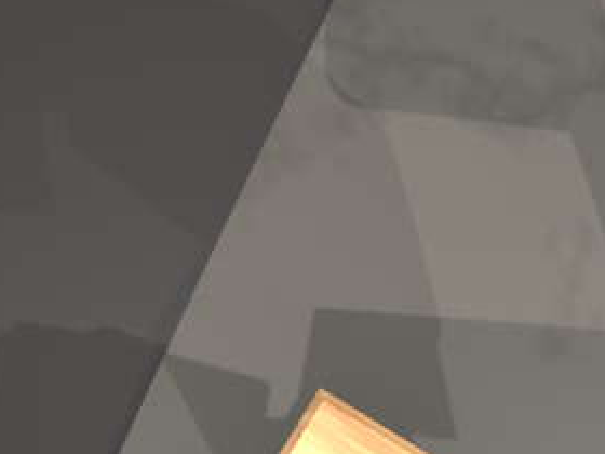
Looking at point column 415, row 124 and point column 340, row 439, what sits nearer the lens is point column 340, row 439.
The distance between the camera and point column 141, row 87 comes out to 0.128 meters.
In this image, the depth of point column 444, row 327 is roughly 0.110 meters.
The estimated distance from point column 325, row 78 to point column 340, row 439 is 0.073 meters.
In this image, the depth of point column 325, row 78 is roughly 0.126 meters.
Measured point to point, point column 599, row 161 and point column 141, row 87 are 0.095 meters apart.
